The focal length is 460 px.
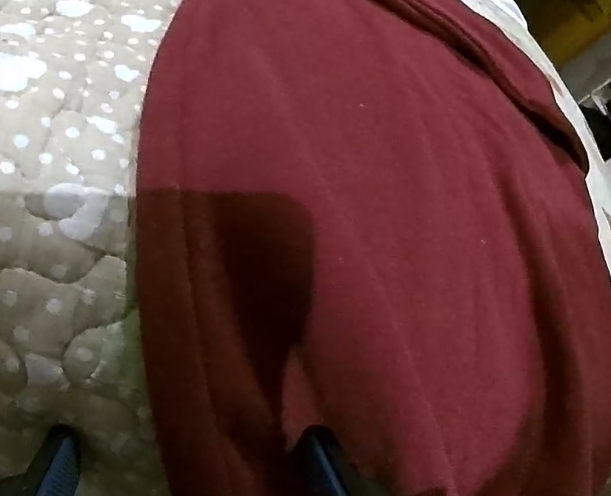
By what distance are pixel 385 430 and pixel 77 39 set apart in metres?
0.15

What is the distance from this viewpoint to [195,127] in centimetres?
12.0

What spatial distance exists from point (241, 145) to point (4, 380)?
3.38 inches

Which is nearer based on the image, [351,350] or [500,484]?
[351,350]

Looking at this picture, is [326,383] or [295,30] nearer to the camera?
[326,383]

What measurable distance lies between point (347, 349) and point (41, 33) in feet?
0.43

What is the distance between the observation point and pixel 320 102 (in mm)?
162

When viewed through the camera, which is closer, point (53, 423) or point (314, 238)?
point (53, 423)

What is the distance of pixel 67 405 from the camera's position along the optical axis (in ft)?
0.29

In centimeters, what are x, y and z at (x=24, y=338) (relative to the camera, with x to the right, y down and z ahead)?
(-6.0, 1.8, 8.3)

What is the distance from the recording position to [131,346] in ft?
0.32

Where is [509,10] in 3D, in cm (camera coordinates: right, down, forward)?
(46.5, -51.6, 81.9)

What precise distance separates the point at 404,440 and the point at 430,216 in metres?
0.09

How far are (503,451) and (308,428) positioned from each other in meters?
0.10

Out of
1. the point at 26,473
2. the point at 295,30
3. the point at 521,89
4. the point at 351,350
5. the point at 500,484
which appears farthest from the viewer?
the point at 521,89

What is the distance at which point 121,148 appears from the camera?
10.8cm

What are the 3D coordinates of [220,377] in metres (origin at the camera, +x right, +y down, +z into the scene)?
(-0.020, 0.031, 0.103)

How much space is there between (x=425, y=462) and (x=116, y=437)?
3.44 inches

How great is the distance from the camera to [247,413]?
10.6 centimetres

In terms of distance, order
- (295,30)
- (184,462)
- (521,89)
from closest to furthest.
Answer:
(184,462), (295,30), (521,89)

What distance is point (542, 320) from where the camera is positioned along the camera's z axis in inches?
7.61

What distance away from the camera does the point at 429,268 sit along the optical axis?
6.23 inches

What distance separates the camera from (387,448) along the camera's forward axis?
11.8 centimetres
